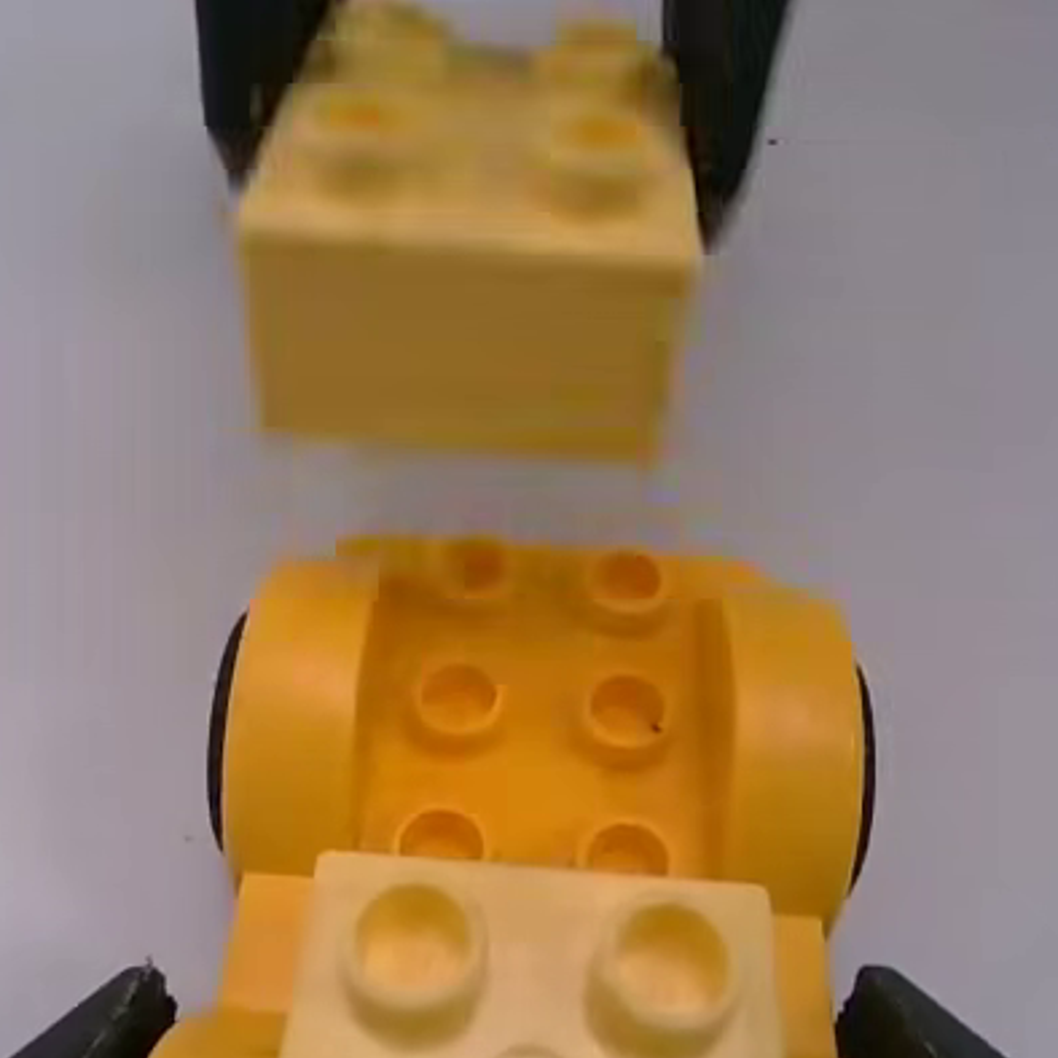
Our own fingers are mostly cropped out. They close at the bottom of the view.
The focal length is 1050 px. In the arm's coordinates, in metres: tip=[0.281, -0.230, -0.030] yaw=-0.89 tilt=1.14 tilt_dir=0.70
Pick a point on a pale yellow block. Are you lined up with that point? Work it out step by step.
Pale yellow block: at (533, 1032)
Spot straight below the gripper: (493, 1032)
Gap right in the picture ≈ 0.005 m
Gap up in the picture ≈ -0.010 m
Picture right, in the arm's axes = (cos(yaw), sin(yaw)) = (cos(-0.89), sin(-0.89)) = (0.629, -0.777)
Picture up, in the arm's axes = (-sin(yaw), cos(yaw)) = (0.777, 0.629)
Move = gap right * picture right + gap up * picture up = 0.005 * (0.629, -0.777) + (-0.010) * (0.777, 0.629) = (-0.005, -0.010) m
Target = tip + move = (0.281, -0.230) + (-0.005, -0.010) = (0.276, -0.240) m
Length of the move = sqrt((-0.005)^2 + (-0.010)^2) = 0.011 m
Lined up (within 0.02 m)? 0.011 < 0.02, so yes
